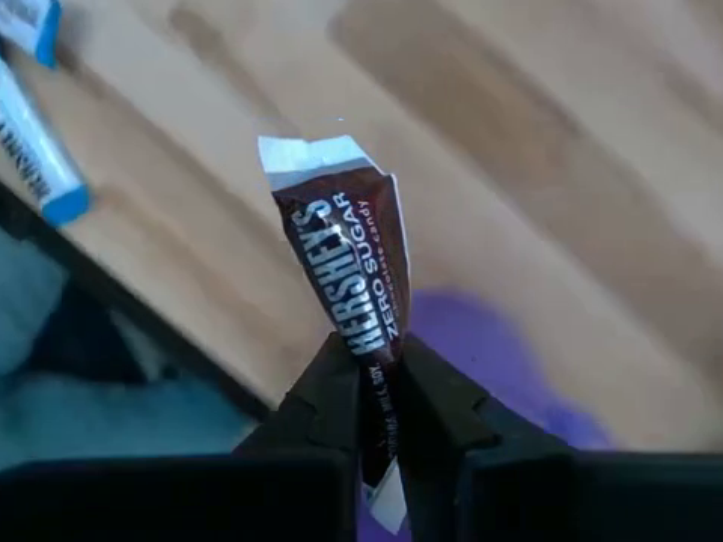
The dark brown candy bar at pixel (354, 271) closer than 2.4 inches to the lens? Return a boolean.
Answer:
False
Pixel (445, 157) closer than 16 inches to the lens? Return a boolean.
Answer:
True
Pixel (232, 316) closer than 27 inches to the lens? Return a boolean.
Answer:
True
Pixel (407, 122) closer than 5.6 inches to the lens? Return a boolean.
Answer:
False
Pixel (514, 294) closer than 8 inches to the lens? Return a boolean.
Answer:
False
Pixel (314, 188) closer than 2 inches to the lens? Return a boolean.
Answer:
False
